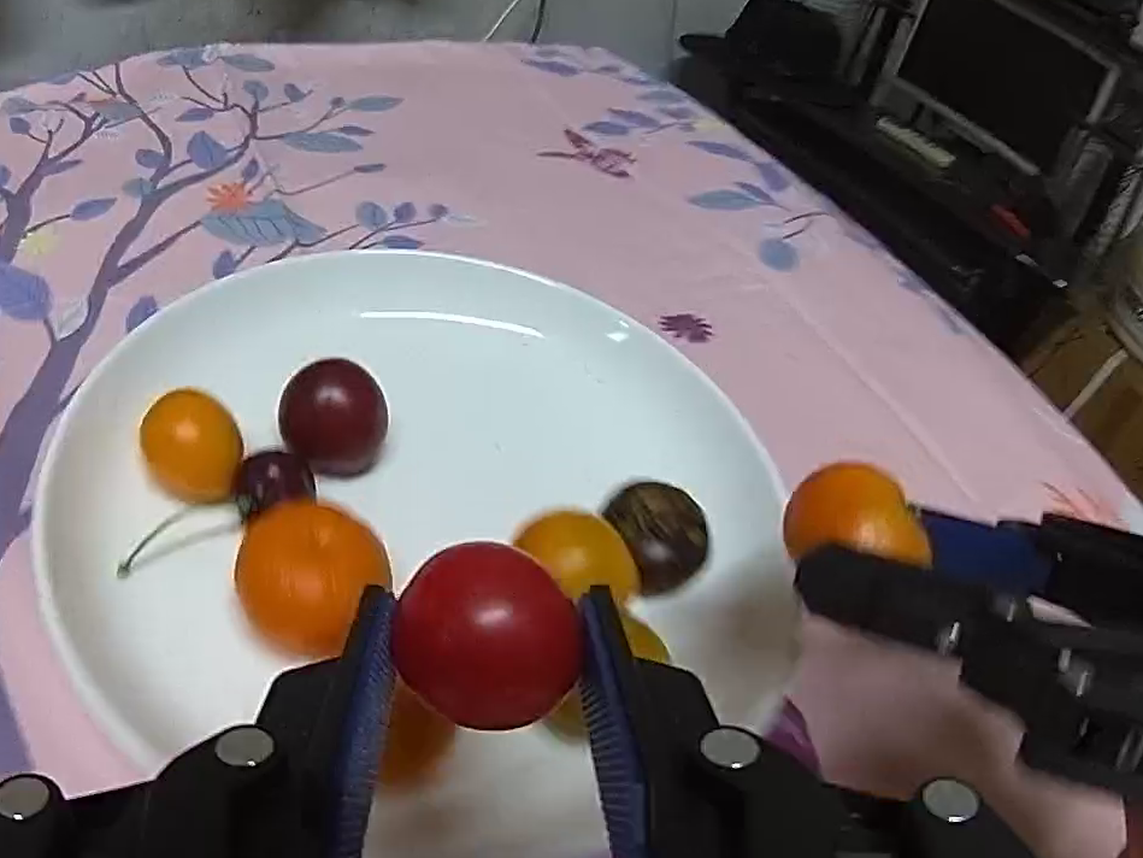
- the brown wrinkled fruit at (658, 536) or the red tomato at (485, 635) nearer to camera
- the red tomato
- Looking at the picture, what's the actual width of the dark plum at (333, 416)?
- approx. 3.8 cm
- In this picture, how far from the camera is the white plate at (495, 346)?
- approx. 32.4 cm
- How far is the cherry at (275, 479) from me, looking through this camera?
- approx. 22.6 cm
